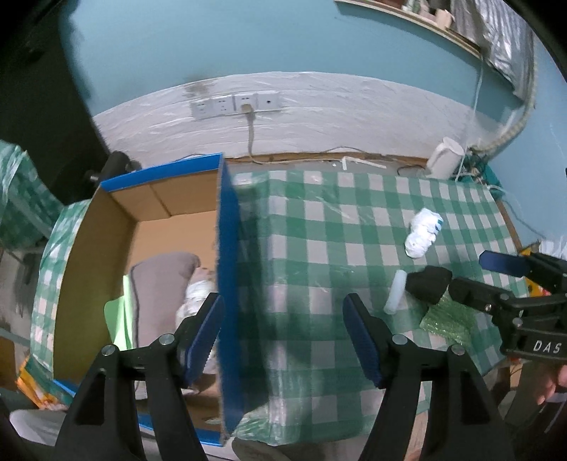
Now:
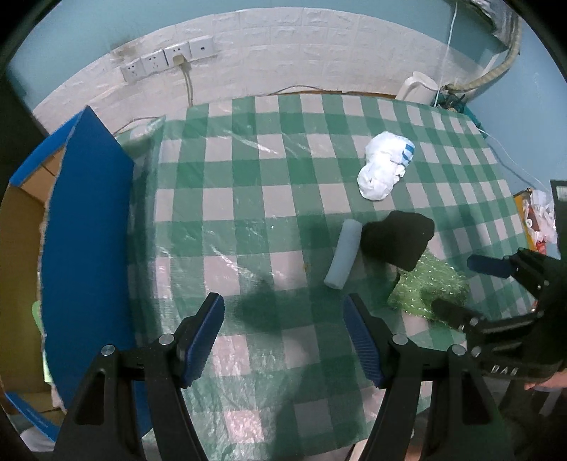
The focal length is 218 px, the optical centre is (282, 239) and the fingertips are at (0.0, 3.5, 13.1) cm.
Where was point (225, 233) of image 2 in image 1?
[323, 272]
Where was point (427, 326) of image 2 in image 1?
[445, 343]
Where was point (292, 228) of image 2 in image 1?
[364, 273]
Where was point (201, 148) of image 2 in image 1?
[302, 208]
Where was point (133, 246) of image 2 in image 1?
[248, 273]
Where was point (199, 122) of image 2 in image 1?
[297, 186]
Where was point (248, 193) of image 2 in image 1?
[336, 247]
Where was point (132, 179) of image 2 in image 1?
[240, 220]
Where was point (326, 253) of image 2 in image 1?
[384, 290]
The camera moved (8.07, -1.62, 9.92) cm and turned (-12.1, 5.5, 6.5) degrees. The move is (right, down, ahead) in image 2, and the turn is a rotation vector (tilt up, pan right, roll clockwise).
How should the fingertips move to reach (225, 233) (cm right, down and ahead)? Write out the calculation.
Match in image 1: (323, 272)
Lens distortion: small
Without the rotation = (323, 272) rotated by (12.1, -5.5, -6.5) degrees = (302, 222)
Parallax in x = 302 − 225 = 77 px
Pixels from centre = 302 − 282 = 20 px
Depth = (focal length × move right − pixels from centre × move ahead) ÷ parallax = (218 × 8.07 − 20 × 9.92) ÷ 77 = (1759.26 − 198.4) ÷ 77 = 1560.86 ÷ 77 = 20.3 cm
Right of the camera = (x − centre x) × depth ÷ focal length = (225 − 282) × 20.3 ÷ 218 = -5.3 cm
Down from the camera = (y − centre y) × depth ÷ focal length = (233 − 239) × 20.3 ÷ 218 = -0.6 cm
From the fingertips = (right, down, depth) − fingertips = (-5.3, -0.6, 20.3) − (0.0, 3.5, 13.1) = (-5.3, -4.1, 7.2) cm
If I closed now, would that point be between the fingertips? no
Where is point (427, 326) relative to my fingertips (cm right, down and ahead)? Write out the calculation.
Match in image 1: (445, 343)
Lens distortion: too large to triangulate
Depth ≈ 17.7 cm
Right of the camera ≈ 15.2 cm
Down from the camera ≈ 9.2 cm
From the fingertips = (right, down, depth) − fingertips = (15.2, 9.2, 17.7) − (0.0, 3.5, 13.1) = (15.2, 5.7, 4.6) cm
If I closed now, would that point be between the fingertips? no
